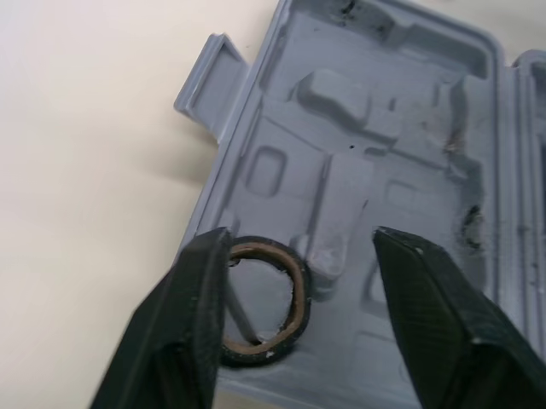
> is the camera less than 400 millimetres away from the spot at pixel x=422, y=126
Yes
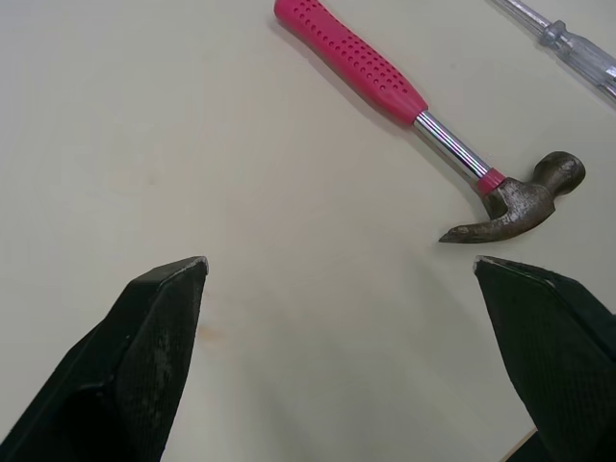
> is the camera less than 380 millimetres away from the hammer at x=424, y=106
Yes
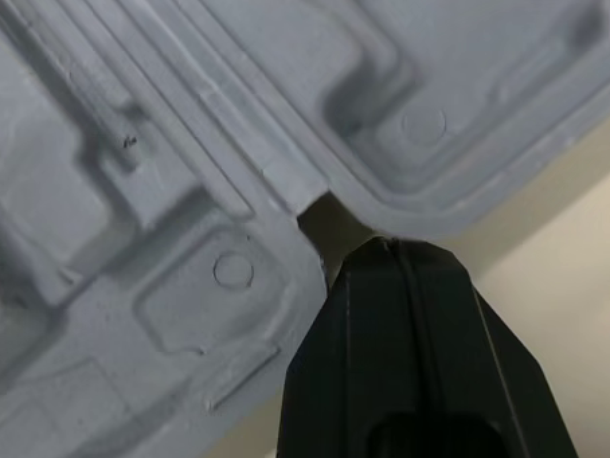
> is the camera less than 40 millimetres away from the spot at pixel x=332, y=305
No
